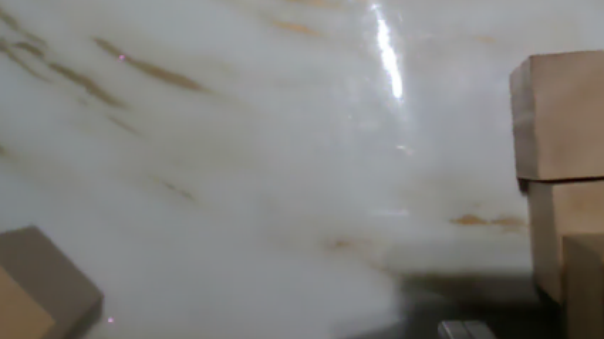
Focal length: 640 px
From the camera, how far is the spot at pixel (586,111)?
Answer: roughly 28.8 cm
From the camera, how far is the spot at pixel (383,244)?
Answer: roughly 36.2 cm
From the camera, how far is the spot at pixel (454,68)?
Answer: roughly 35.5 cm
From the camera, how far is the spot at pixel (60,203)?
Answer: roughly 38.9 cm
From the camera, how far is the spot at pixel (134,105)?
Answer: roughly 38.2 cm
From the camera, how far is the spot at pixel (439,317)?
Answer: roughly 35.8 cm
